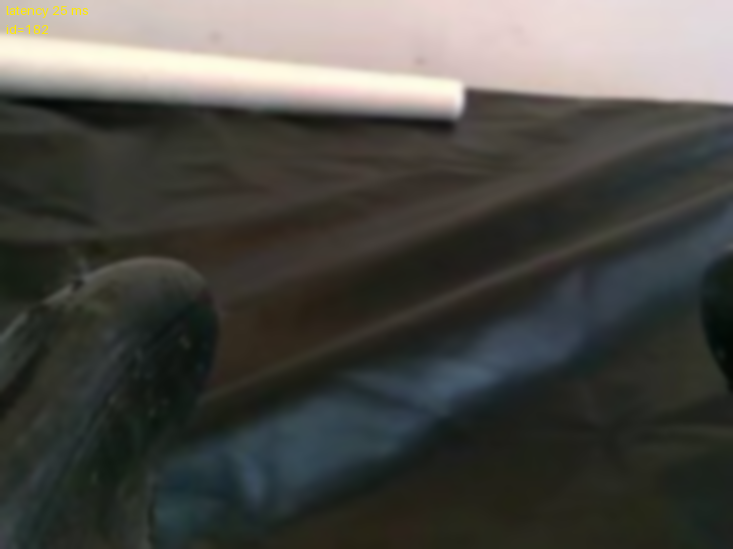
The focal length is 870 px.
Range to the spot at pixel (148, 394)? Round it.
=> About 0.08 metres
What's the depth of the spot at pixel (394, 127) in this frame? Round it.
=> About 0.53 metres
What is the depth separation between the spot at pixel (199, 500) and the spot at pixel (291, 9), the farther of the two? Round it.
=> About 0.44 metres
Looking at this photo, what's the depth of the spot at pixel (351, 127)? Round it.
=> About 0.52 metres
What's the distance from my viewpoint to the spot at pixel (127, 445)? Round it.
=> About 0.08 metres
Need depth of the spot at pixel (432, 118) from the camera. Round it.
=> About 0.54 metres
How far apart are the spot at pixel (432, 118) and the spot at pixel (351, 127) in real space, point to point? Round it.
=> About 0.06 metres
